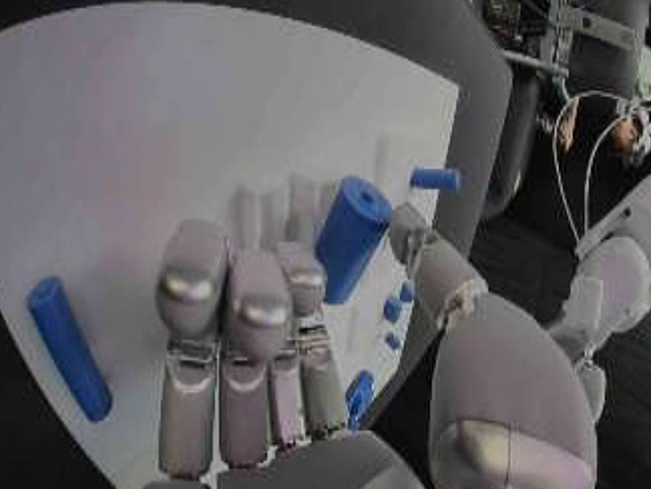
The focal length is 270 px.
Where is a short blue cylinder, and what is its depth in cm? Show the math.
Position in the image: (358, 220)
Edge pixels: (322, 231), (372, 252)
Span in the image = sqrt((372 - 322)^2 + (252 - 231)^2) = 54 px
Actual span: about 3.3 cm
Depth = focal length * actual span / span in the image = 270 * 3.3 / 54 = 16.5 cm
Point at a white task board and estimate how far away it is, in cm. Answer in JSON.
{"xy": [159, 127], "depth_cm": 8.7}
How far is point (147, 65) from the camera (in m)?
0.073
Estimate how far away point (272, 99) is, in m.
0.123
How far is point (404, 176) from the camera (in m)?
0.255
